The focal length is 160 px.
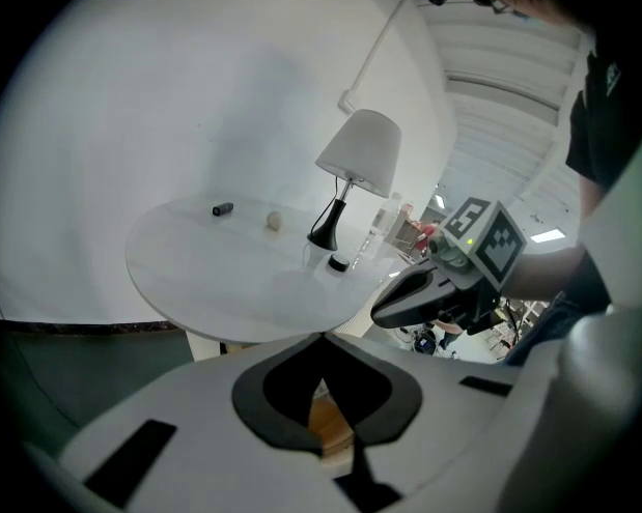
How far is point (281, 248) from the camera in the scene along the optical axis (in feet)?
1.107

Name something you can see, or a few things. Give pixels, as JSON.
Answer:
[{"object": "ribbed industrial ceiling", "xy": [509, 86]}]

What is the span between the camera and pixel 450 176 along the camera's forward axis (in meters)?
2.896

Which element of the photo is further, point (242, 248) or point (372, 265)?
point (372, 265)

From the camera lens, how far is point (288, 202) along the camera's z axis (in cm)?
71.6

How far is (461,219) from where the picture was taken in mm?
142

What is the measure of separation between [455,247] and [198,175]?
69.9 cm

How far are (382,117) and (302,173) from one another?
46.4cm

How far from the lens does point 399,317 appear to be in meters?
0.158

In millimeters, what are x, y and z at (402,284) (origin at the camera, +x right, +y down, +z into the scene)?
(115, 39, 203)

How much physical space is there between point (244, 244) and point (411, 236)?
199.5 cm

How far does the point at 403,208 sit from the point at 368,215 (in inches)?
22.71

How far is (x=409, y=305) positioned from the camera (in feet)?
0.506

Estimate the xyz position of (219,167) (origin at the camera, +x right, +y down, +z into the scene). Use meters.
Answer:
(-0.363, -0.321, 0.458)

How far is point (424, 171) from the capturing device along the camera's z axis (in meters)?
1.447

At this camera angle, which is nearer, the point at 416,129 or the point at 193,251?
the point at 193,251

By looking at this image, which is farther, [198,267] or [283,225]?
[283,225]

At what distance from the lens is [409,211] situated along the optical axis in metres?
1.468
